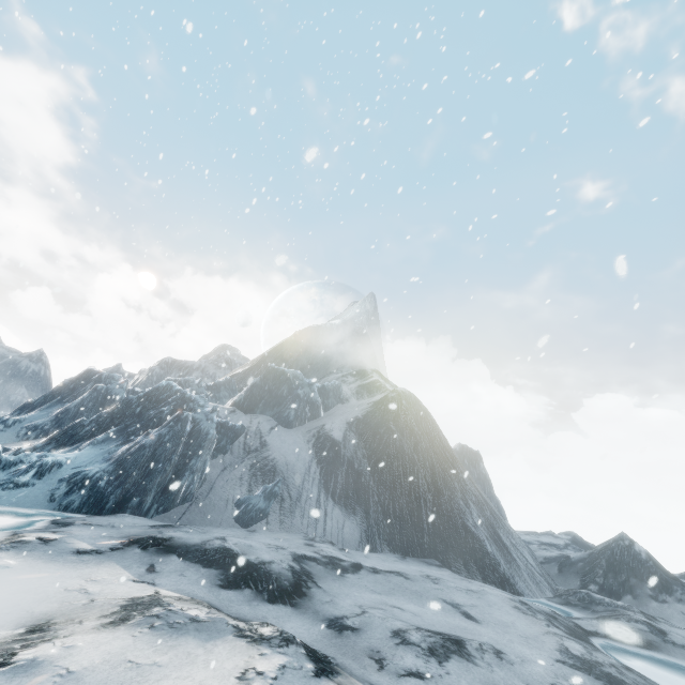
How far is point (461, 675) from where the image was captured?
541 centimetres

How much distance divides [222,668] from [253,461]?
585 inches

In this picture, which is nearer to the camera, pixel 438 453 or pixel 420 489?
pixel 420 489

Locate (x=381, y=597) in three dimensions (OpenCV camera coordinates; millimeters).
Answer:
(1050, 6859, 9203)

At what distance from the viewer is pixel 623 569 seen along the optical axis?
21234mm

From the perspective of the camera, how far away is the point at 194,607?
5145mm

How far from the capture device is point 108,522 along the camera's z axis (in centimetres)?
1016

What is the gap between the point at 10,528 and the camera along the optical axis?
29.6ft

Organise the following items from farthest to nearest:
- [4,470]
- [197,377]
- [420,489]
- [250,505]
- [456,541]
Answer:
1. [197,377]
2. [420,489]
3. [456,541]
4. [250,505]
5. [4,470]

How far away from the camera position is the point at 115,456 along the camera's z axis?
14.0 meters

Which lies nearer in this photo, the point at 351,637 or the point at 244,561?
the point at 351,637

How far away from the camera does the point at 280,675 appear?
3721 millimetres

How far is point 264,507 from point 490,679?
1114 cm

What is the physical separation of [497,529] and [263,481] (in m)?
14.0

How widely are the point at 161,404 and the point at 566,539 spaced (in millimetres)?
51575

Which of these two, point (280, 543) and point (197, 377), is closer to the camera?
point (280, 543)

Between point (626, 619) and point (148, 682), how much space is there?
1756 centimetres

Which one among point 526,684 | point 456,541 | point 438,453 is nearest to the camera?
point 526,684

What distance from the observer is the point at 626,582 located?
2062cm

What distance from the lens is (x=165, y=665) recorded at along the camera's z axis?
364 centimetres

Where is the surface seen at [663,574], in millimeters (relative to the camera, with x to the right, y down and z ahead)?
(19274, 13933, 20594)

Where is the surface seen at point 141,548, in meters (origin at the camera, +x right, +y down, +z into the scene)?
(-4.77, 4.90, 8.15)

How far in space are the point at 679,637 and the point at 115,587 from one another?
718 inches
